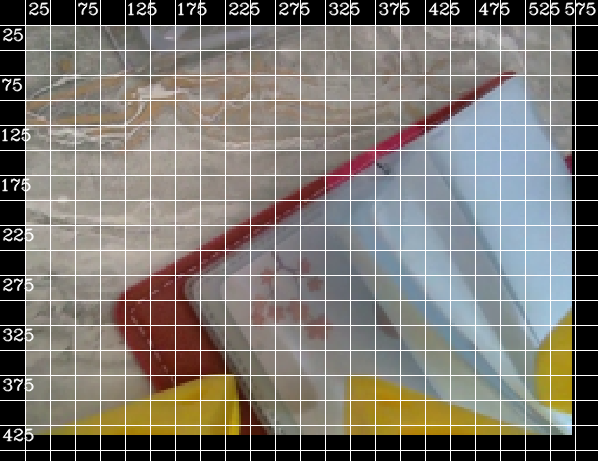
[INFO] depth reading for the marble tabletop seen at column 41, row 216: 3.4 inches.
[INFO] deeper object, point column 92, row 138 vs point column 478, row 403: Point column 478, row 403.
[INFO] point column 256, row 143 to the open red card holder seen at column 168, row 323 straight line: 1.9 inches.
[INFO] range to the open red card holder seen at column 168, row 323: 3.6 inches.
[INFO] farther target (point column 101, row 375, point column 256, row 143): Point column 256, row 143.
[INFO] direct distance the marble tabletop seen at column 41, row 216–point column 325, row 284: 2.5 inches.
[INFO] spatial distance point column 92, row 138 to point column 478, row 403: 4.6 inches.
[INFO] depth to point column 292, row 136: 4.7 inches.
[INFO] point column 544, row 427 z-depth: 4.8 inches.
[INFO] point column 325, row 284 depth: 4.3 inches.
